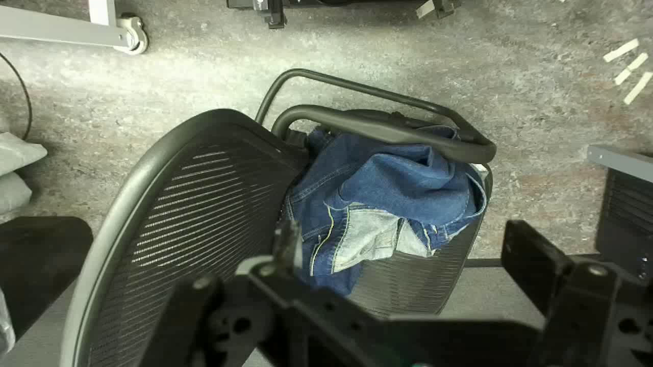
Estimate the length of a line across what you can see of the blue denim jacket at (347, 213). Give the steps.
Real size ≈ 33.5 cm
Endpoints: (285, 204), (460, 231)
Size in pixels = √((460 - 285)² + (231 - 204)²) = 177 px
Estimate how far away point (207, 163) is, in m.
0.40
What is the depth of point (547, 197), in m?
1.29
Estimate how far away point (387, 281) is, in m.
0.98
